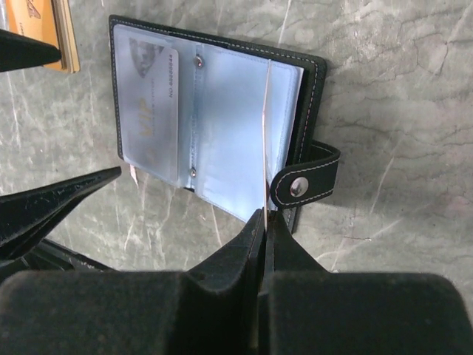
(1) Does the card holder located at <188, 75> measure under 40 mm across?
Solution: No.
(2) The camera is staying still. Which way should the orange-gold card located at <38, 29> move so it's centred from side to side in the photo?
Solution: Right.
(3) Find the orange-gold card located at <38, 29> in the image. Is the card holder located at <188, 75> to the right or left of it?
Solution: Right.
